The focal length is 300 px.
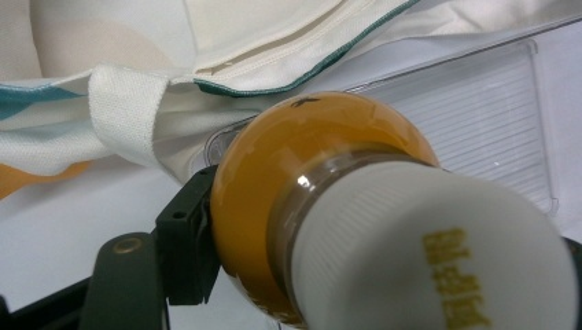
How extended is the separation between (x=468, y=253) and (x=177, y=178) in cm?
10.9

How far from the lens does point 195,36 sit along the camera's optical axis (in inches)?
7.25

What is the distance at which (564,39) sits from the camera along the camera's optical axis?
0.774 ft

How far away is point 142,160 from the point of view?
0.116m

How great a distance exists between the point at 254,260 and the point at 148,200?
5.51 inches

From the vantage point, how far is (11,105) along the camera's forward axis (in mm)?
128

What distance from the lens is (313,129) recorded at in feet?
0.270

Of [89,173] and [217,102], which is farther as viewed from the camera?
[89,173]

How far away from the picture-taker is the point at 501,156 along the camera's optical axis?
0.240 m

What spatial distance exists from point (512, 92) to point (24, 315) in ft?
0.991

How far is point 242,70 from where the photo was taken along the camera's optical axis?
0.144 m

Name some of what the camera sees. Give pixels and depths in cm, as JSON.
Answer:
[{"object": "bag", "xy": [275, 41], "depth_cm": 14.6}, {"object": "tray", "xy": [481, 117], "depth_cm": 23.1}, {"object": "amber bottle", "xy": [309, 158], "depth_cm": 7.8}]

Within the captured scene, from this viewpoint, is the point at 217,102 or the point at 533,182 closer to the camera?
the point at 217,102

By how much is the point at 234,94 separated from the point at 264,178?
5.3cm

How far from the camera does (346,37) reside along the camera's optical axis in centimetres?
12.2

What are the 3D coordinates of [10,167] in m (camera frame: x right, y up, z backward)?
(-0.110, -0.001, -0.115)

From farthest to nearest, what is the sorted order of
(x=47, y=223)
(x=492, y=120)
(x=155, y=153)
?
(x=492, y=120)
(x=47, y=223)
(x=155, y=153)

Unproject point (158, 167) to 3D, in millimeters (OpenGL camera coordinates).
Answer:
(-52, -1, -116)
